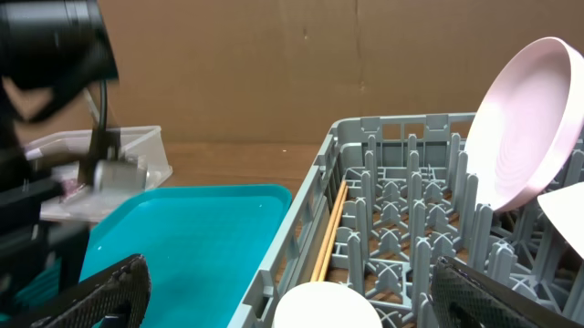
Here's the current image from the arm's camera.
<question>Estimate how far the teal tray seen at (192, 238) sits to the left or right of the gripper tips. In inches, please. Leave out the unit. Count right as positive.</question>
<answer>-5.4</answer>
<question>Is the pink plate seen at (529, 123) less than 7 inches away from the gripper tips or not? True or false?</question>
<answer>False</answer>
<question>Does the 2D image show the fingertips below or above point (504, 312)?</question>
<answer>Above</answer>
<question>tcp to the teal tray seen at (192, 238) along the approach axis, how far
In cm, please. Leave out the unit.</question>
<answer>26.4</answer>
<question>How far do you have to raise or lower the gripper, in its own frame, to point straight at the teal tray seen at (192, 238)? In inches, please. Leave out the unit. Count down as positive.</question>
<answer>7.9</answer>
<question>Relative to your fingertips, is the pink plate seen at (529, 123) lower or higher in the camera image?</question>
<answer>Higher</answer>
